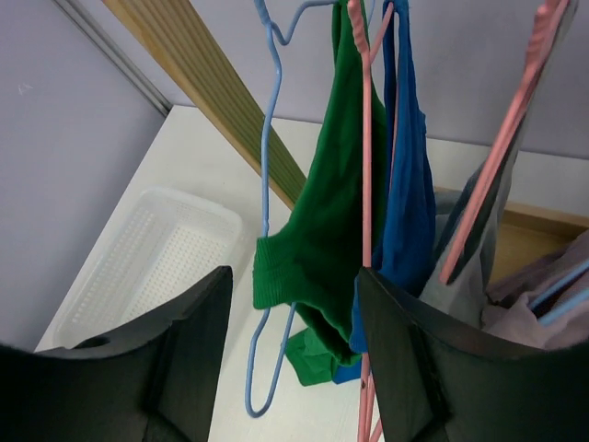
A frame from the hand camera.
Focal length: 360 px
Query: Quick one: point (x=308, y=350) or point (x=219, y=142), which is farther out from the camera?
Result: point (x=219, y=142)
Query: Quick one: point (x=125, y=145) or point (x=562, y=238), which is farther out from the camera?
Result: point (x=125, y=145)
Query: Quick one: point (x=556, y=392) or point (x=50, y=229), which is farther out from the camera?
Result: point (x=50, y=229)
